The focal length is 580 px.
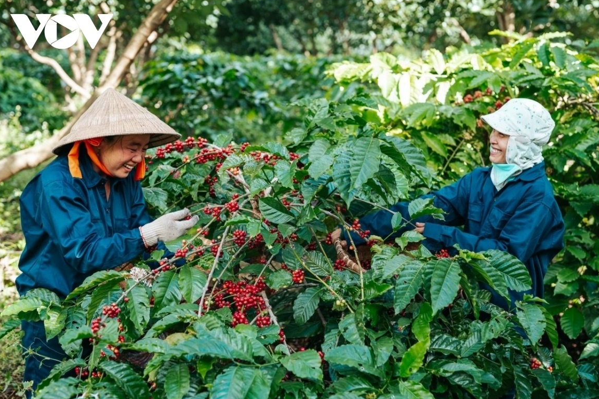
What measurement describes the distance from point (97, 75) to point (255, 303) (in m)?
14.6

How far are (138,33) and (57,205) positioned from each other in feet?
6.88

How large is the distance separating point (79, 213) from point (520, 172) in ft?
5.92

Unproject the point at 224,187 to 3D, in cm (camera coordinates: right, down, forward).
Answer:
(-35, -5, 270)

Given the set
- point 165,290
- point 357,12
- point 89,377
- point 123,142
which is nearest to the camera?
point 89,377

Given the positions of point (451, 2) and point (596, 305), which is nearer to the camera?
point (596, 305)

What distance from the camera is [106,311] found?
182 centimetres

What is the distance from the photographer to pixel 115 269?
7.60 feet

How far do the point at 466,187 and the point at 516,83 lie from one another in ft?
3.19

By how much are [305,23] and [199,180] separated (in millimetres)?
15395

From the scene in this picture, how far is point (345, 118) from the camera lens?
108 inches

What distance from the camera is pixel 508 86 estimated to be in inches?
128

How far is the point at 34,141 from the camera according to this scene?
26.1 feet

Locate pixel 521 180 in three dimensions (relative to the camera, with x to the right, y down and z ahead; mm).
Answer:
(942, -82, 2440)

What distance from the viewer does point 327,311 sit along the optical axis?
231 cm

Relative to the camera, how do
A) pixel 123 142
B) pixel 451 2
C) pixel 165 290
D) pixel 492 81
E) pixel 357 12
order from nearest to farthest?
pixel 165 290 < pixel 123 142 < pixel 492 81 < pixel 451 2 < pixel 357 12

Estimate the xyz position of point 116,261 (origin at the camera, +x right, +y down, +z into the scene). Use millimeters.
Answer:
(-692, 235, 2182)

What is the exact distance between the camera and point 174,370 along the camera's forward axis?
1.61 meters

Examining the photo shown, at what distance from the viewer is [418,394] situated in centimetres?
160

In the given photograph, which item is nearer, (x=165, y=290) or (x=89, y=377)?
(x=89, y=377)

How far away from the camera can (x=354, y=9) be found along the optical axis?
1195 centimetres

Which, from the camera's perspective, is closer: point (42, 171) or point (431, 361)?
point (431, 361)

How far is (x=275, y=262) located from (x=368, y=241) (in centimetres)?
38
